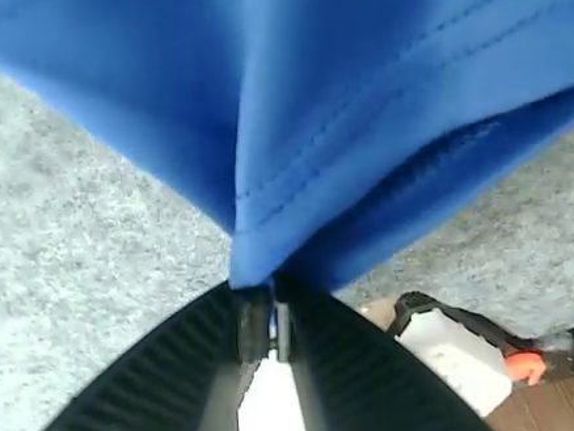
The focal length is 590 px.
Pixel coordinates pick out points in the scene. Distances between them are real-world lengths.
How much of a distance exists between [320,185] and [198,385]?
5.3 centimetres

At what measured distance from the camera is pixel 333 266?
0.475 feet

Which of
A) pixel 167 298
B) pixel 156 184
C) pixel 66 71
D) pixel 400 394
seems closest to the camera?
pixel 400 394

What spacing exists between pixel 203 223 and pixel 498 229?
94 mm

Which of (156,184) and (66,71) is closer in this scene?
(66,71)

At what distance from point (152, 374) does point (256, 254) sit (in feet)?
0.136

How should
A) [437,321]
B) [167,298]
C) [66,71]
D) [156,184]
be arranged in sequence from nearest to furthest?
[66,71], [156,184], [167,298], [437,321]

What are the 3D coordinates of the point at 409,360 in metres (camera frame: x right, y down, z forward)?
(0.021, 0.025, 0.101)

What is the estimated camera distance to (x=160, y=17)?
0.377 feet

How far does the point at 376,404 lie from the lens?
0.092 meters

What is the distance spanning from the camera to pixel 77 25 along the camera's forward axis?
4.36 inches

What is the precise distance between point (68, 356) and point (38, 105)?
106mm

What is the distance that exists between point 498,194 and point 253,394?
0.125 metres

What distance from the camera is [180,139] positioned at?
0.131 meters

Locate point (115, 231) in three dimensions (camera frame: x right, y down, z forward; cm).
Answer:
(-4.8, 0.4, 16.8)

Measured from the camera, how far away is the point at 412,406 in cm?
9.1

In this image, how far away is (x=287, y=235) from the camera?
0.134 metres

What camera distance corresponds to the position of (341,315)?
0.374 feet

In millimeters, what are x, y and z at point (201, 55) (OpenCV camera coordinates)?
(-18, -33, 121)

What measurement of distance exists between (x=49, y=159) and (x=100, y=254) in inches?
1.44

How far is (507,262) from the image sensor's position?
202 mm

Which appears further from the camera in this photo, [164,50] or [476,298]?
[476,298]

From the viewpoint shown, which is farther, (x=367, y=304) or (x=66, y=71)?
(x=367, y=304)
